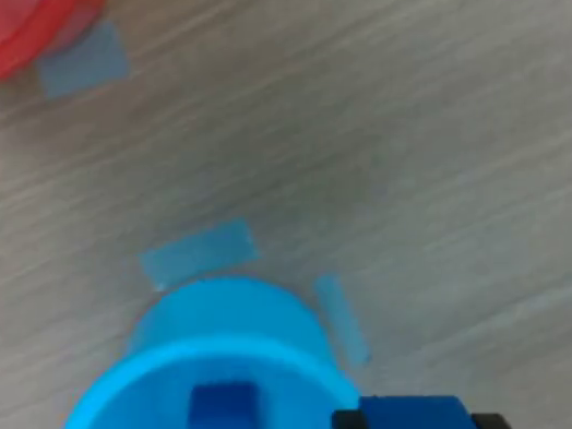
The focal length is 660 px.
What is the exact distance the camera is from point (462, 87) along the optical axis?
247mm

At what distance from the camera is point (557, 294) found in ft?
0.889

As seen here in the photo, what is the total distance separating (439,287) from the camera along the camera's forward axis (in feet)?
0.880

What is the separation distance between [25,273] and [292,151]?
113 mm

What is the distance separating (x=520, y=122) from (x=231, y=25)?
11.2 cm

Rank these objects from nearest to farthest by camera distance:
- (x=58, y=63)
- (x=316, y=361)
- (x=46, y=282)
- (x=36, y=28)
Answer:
(x=36, y=28)
(x=316, y=361)
(x=58, y=63)
(x=46, y=282)

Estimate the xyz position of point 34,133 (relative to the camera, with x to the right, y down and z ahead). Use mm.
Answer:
(-92, -29, 245)

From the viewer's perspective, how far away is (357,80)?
24.5cm

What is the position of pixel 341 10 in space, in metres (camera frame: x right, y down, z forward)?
(0.019, -0.072, 0.238)

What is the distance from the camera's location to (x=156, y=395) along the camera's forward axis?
0.263 m

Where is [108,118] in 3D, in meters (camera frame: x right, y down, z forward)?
(-0.065, -0.035, 0.245)

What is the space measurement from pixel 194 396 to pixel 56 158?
105 millimetres

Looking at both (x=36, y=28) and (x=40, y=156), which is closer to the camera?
(x=36, y=28)

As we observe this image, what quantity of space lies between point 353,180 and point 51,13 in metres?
0.128

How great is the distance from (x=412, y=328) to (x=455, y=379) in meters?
0.031

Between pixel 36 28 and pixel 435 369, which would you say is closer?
pixel 36 28

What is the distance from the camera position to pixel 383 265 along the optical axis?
0.265m

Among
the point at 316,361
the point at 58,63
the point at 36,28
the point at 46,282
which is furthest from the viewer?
the point at 46,282

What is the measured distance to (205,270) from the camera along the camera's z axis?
26.2 cm

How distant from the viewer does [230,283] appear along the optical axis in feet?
0.835

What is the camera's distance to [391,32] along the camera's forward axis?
0.241 metres

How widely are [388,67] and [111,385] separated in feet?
0.474
